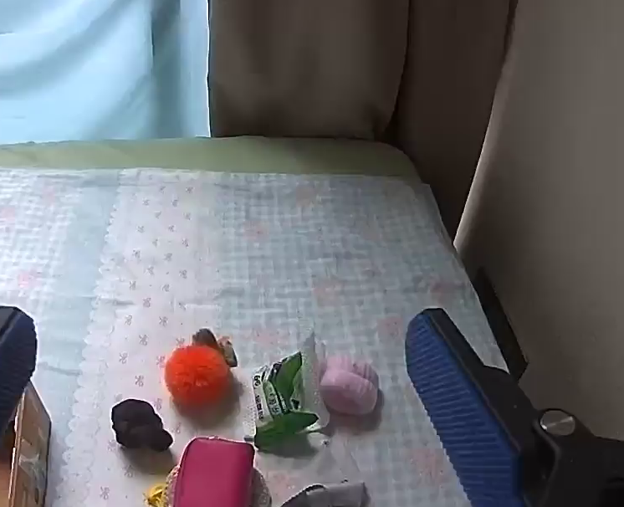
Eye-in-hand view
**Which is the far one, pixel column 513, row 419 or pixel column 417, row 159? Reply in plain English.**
Of the pair pixel column 513, row 419 and pixel column 417, row 159, the one farther out is pixel column 417, row 159.

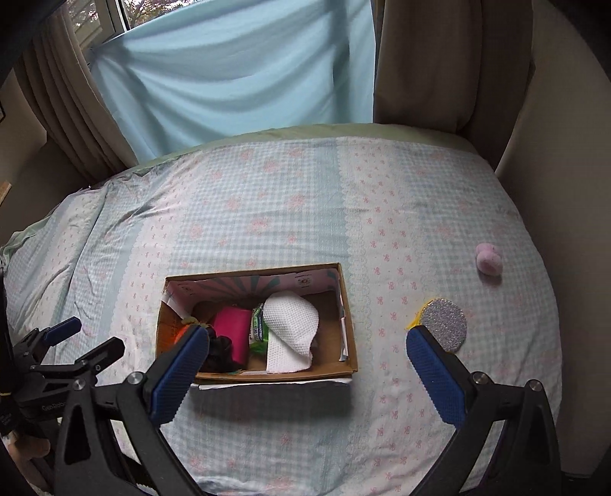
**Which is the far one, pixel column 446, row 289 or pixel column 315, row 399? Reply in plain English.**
Of the pair pixel column 446, row 289 and pixel column 315, row 399, the one farther out is pixel column 446, row 289.

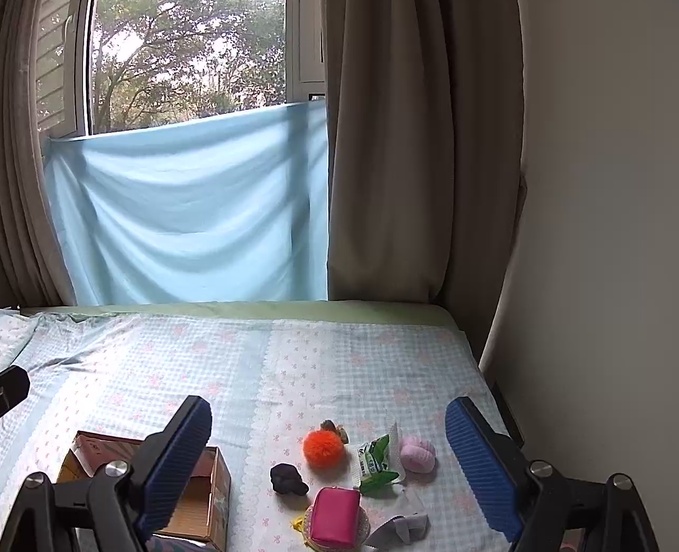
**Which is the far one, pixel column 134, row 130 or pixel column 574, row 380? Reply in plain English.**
Of the pair pixel column 134, row 130 and pixel column 574, row 380, the one farther out is pixel column 134, row 130.

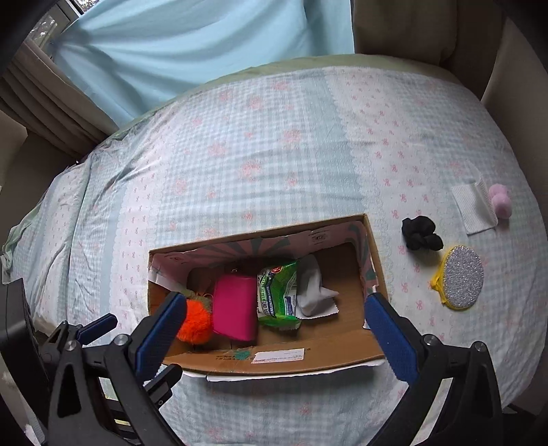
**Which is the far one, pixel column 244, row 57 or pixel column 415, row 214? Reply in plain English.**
Of the pair pixel column 244, row 57 and pixel column 415, row 214, the one farther out is pixel column 244, row 57.

